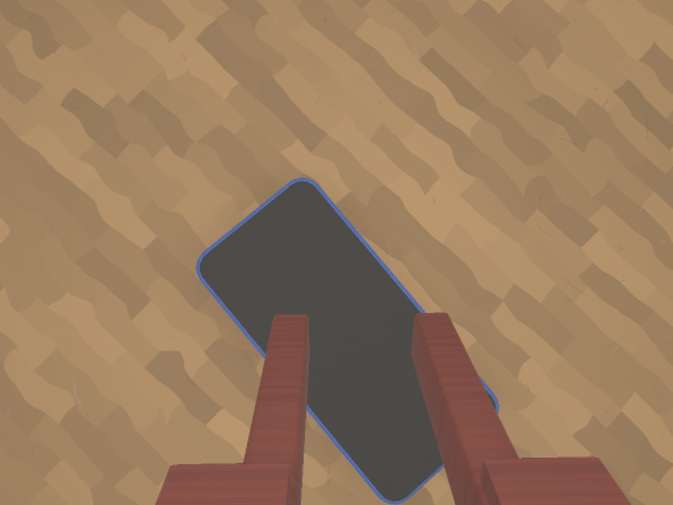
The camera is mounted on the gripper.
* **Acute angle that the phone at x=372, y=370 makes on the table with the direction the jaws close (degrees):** 51
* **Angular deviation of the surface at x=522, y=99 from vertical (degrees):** 90
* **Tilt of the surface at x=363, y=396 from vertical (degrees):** 90
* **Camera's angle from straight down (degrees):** 4
